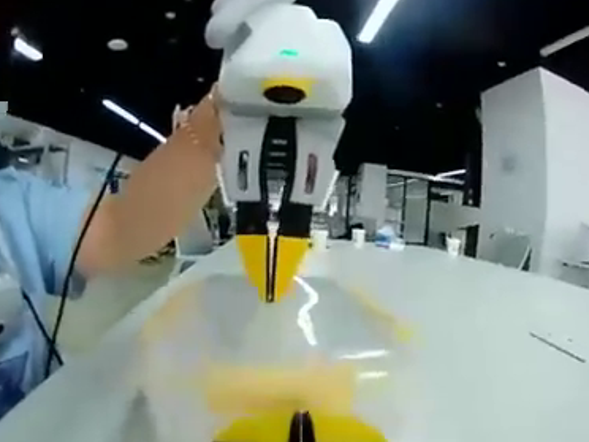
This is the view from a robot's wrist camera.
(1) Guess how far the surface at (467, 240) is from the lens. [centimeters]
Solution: 364.1 cm
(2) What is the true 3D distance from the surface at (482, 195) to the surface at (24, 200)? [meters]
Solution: 3.923 m
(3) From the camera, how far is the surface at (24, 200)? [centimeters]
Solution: 30.5 cm
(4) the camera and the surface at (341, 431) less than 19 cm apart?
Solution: yes
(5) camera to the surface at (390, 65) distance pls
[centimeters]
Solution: 340.2 cm
